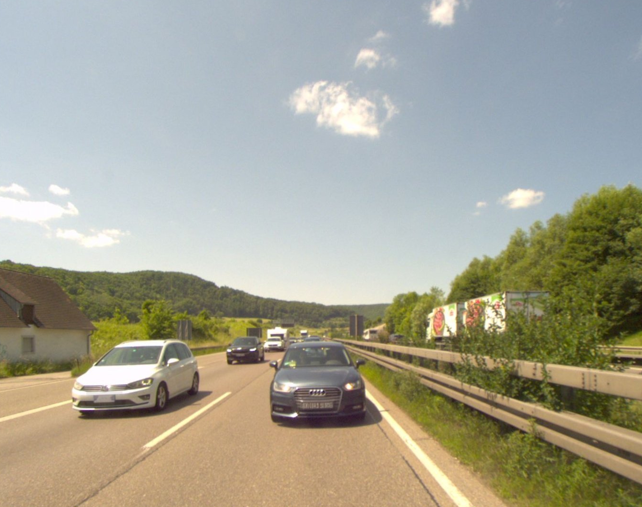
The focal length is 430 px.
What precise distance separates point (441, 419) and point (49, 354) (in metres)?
30.8

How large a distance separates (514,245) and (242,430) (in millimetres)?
63240

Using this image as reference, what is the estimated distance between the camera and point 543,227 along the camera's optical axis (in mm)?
62538

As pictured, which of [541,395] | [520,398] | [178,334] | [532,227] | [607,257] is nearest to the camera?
[541,395]

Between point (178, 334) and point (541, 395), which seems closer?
point (541, 395)

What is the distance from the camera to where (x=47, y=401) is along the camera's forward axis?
38.9ft

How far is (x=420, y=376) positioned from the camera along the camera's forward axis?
897 cm

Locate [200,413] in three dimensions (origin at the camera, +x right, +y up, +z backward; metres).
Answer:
(-2.69, -3.55, -9.07)

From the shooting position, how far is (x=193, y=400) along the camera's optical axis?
11117mm

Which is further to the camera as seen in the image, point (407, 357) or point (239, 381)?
point (239, 381)

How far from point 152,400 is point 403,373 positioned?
18.8ft

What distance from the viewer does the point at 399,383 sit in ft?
33.0

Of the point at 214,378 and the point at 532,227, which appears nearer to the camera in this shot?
the point at 214,378

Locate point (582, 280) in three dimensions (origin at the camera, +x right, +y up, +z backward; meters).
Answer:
(22.32, -2.58, -37.68)

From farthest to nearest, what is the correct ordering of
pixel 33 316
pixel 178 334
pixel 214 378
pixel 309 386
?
pixel 178 334
pixel 33 316
pixel 214 378
pixel 309 386

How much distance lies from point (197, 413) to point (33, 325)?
25.0 m

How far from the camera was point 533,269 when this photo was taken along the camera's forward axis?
50.7m

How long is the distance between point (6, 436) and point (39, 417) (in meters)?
1.96

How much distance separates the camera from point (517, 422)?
14.5 ft

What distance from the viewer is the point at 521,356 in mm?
5117

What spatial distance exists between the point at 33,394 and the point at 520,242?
64108 mm

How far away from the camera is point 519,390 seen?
492 cm

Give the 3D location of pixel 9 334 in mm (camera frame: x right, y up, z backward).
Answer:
(-19199, -5061, -25946)
